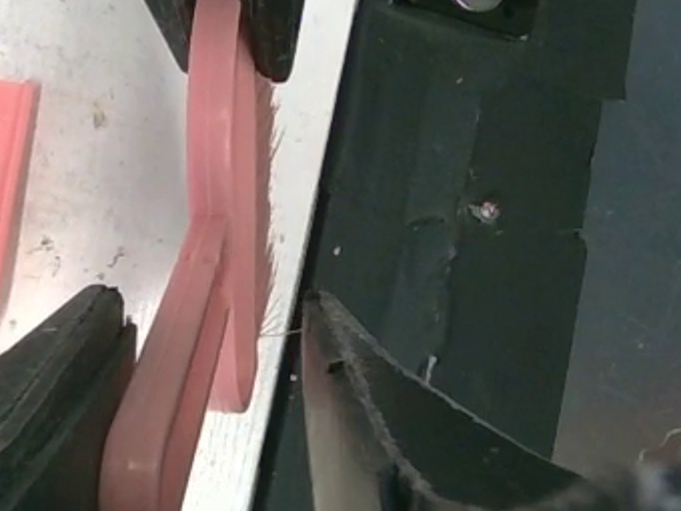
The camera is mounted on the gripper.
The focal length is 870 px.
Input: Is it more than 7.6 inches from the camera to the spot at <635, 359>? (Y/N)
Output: Y
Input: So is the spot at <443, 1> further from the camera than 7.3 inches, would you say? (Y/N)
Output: Y
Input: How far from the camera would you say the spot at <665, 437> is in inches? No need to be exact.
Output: Approximately 17 inches
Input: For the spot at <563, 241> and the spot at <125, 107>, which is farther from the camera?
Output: The spot at <563, 241>
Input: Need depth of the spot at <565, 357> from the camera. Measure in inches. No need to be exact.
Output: Approximately 17 inches
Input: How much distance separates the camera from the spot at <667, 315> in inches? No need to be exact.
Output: Approximately 18 inches
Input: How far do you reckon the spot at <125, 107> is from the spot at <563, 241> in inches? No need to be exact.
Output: Approximately 8 inches
